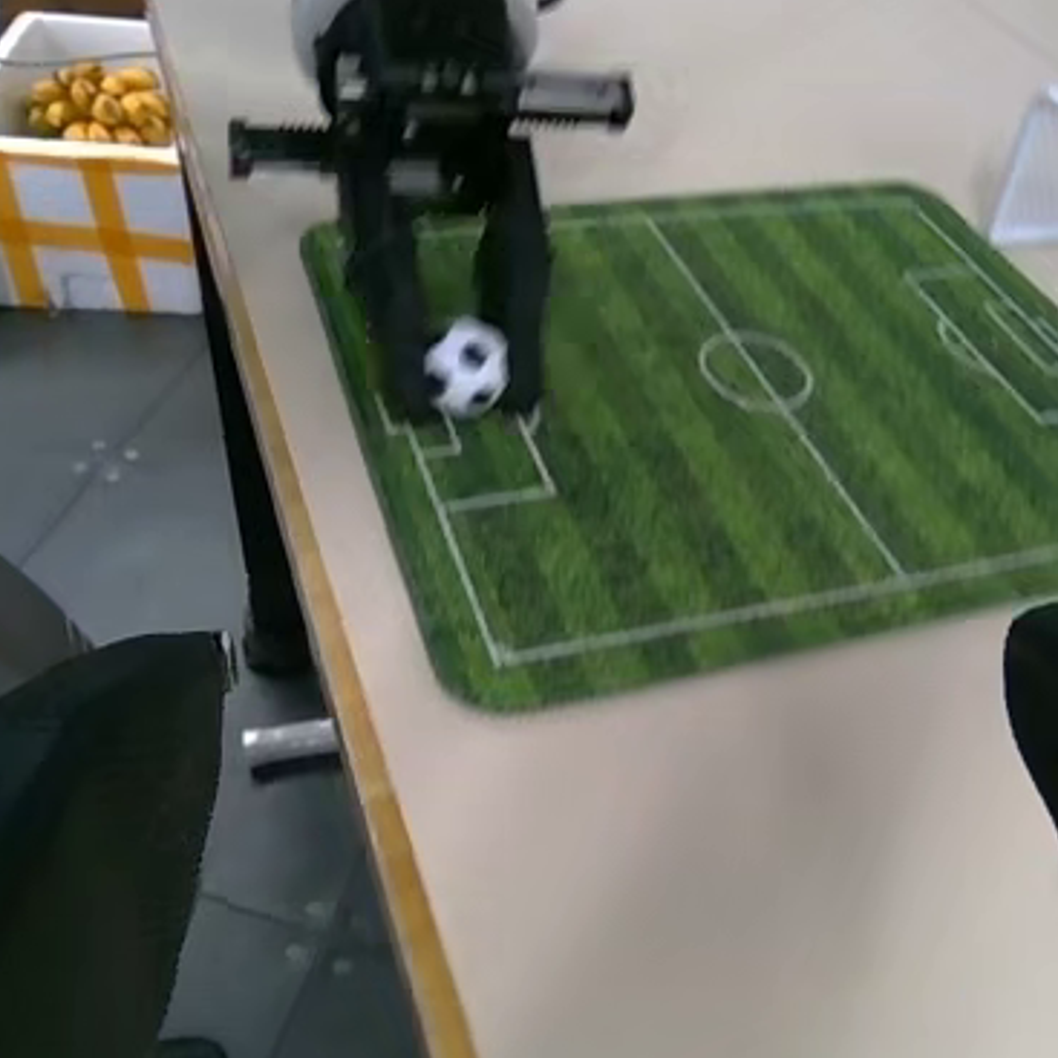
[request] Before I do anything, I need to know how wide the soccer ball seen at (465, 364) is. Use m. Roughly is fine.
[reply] 0.02 metres
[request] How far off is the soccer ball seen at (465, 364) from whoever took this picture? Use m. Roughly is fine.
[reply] 0.28 metres
